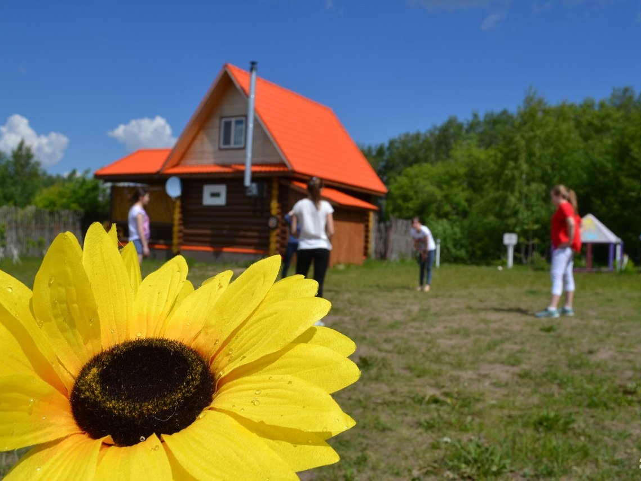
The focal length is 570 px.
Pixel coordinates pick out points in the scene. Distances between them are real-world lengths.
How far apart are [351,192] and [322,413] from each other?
74.5ft

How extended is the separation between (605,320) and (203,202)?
15495 mm

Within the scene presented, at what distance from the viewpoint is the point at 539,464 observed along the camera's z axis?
312cm

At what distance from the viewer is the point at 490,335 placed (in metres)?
7.29

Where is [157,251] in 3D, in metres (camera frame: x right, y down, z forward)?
(-6.37, 0.42, 22.46)

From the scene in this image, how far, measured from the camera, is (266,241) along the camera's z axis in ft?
65.5

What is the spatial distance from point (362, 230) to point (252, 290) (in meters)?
22.4

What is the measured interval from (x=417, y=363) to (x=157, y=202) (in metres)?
18.9

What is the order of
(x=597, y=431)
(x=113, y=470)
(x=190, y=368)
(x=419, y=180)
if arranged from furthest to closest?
(x=419, y=180) > (x=597, y=431) > (x=190, y=368) > (x=113, y=470)

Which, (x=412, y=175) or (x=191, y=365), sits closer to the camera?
(x=191, y=365)

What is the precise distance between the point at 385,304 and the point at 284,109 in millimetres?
13765

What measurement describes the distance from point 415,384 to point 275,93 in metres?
19.4

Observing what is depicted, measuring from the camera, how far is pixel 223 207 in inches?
826

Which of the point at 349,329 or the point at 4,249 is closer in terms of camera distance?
the point at 349,329

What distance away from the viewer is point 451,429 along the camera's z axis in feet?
12.2

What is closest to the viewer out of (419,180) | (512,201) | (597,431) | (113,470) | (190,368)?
(113,470)

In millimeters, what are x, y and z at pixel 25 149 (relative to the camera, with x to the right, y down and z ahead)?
(-37047, -11479, 72489)

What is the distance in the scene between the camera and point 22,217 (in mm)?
21760

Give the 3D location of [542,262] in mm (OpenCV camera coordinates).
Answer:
(9707, 962, 25126)

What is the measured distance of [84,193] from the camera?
2937 centimetres

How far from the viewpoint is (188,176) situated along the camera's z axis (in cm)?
2106

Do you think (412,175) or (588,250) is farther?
(412,175)

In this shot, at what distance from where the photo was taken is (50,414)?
1.55 ft
